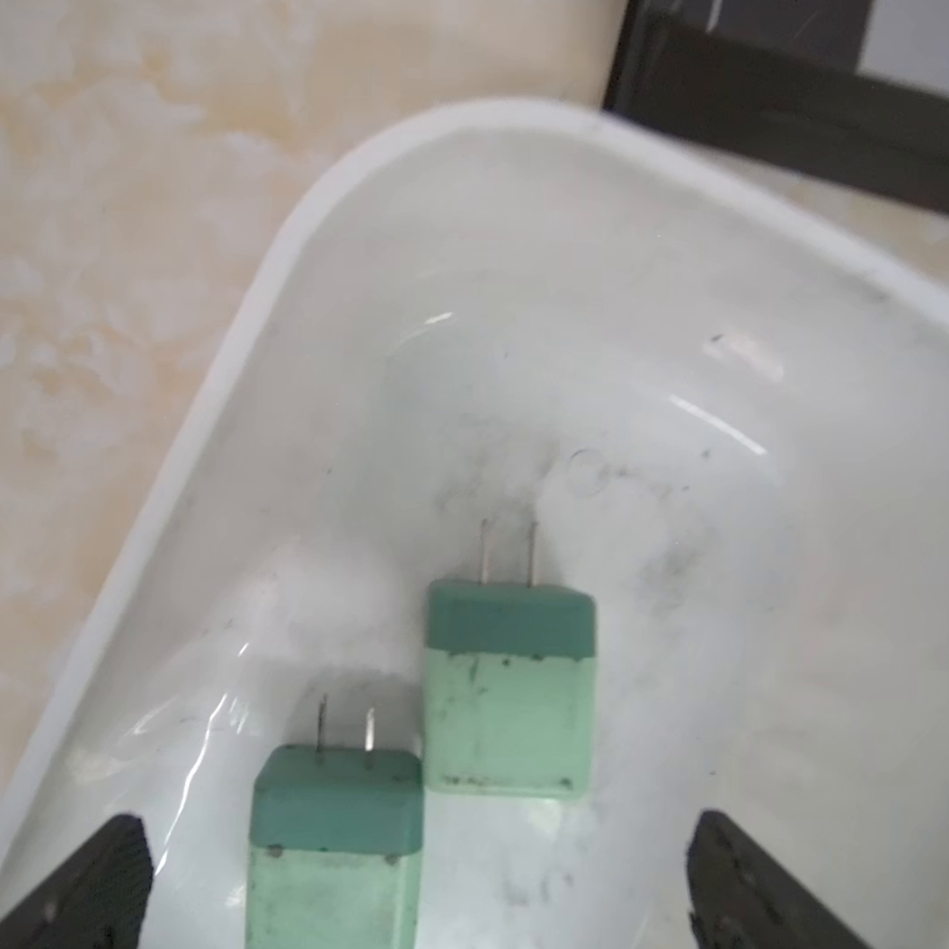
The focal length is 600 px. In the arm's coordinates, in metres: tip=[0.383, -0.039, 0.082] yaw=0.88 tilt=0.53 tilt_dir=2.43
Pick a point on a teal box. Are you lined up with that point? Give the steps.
Teal box: at (510, 642)
Where the gripper would land: (422, 752)
Error right in the picture ≈ 0.021 m
Error up in the picture ≈ 0.025 m
Picture right, in the arm's axes = (cos(yaw), sin(yaw)) = (cos(0.88), sin(0.88)) = (0.637, 0.771)
Picture up, in the arm's axes = (-sin(yaw), cos(yaw)) = (-0.771, 0.637)
Move = error right × picture right + error up × picture up = 0.021 × (0.637, 0.771) + 0.025 × (-0.771, 0.637) = (-0.006, 0.032) m
Target = tip + move = (0.383, -0.039) + (-0.006, 0.032) = (0.377, -0.007) m
Length of the move = √((-0.006)² + 0.032²) = 0.033 m
Lined up (within 0.02 m)? 0.033 ≥ 0.02, so no
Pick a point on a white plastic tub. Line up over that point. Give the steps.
White plastic tub: at (546, 327)
Where the gripper would land: (422, 752)
Error right in the picture ≈ 0.035 m
Error up in the picture ≈ 0.103 m
Picture right, in the arm's axes = (cos(yaw), sin(yaw)) = (cos(0.88), sin(0.88)) = (0.637, 0.771)
Picture up, in the arm's axes = (-sin(yaw), cos(yaw)) = (-0.771, 0.637)
Move = error right × picture right + error up × picture up = 0.035 × (0.637, 0.771) + 0.103 × (-0.771, 0.637) = (-0.057, 0.093) m
Target = tip + move = (0.383, -0.039) + (-0.057, 0.093) = (0.326, 0.054) m
Length of the move = √((-0.057)² + 0.093²) = 0.109 m
Lined up before the move (within 0.02 m)? 0.109 ≥ 0.02, so no
